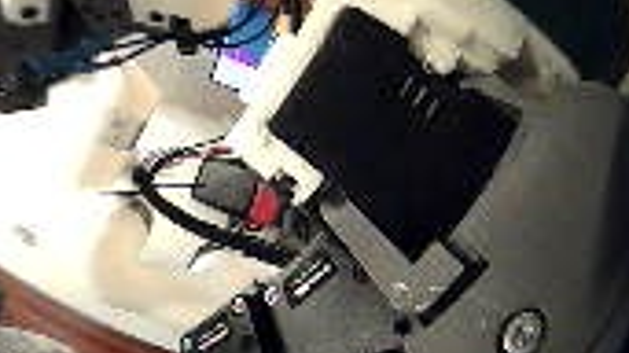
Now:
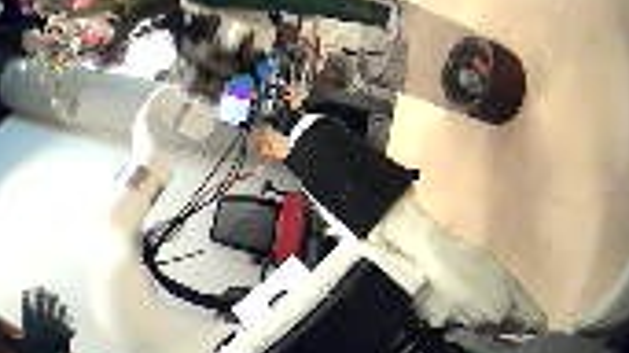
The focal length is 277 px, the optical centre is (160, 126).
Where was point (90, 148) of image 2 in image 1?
[80, 93]
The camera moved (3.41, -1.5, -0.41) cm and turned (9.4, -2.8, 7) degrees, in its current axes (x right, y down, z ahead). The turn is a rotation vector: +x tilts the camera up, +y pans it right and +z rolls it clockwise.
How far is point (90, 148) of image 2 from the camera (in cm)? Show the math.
Same point in image 1: (80, 93)
Lens distortion: small
Without the rotation = (80, 93) rotated by (-9.4, 2.8, -7) degrees = (94, 148)
Disparity in x = 94 - 90 = 4 px, too small to triangulate
Depth by eye ≈ 269.5 cm
